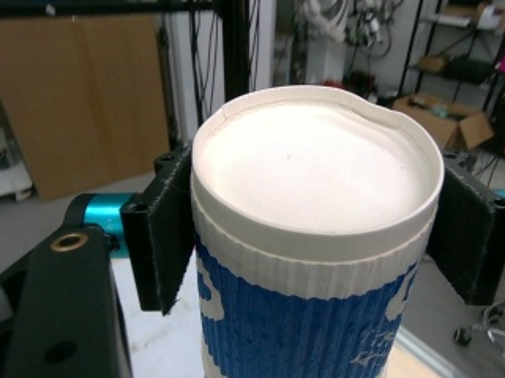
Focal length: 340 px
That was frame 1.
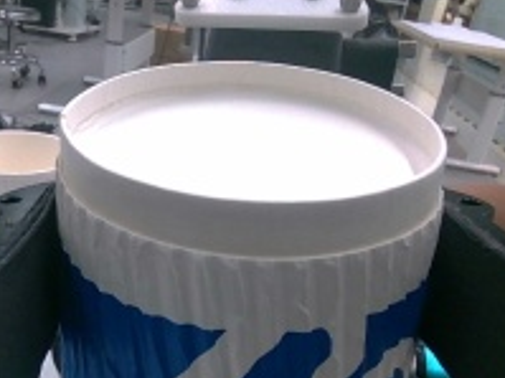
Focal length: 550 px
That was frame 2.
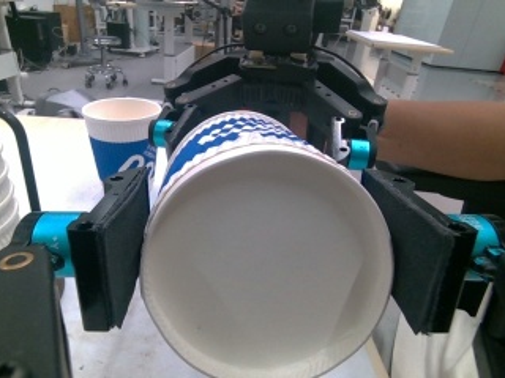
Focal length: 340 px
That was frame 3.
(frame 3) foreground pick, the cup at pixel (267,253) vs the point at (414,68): The cup at pixel (267,253)
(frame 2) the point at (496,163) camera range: 3.3 meters
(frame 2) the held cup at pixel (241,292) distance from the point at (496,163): 3.5 meters
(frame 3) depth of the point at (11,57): 2.2 meters
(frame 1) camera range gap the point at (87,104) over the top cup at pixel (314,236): 1.7 meters
